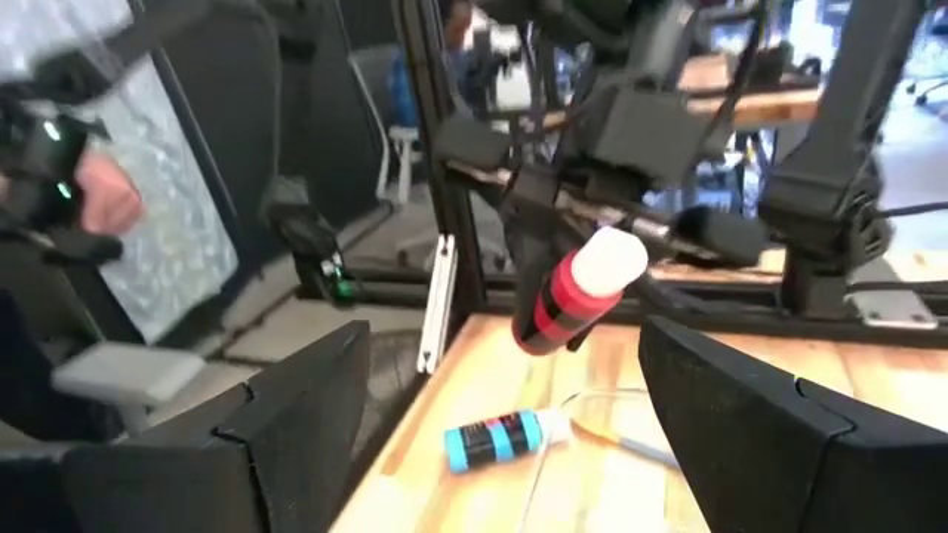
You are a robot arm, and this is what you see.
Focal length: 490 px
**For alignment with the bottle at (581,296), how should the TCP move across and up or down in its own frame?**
Move 4.0cm to the right and 3.7cm down.

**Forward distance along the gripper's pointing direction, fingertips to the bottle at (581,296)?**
10.6cm or so.

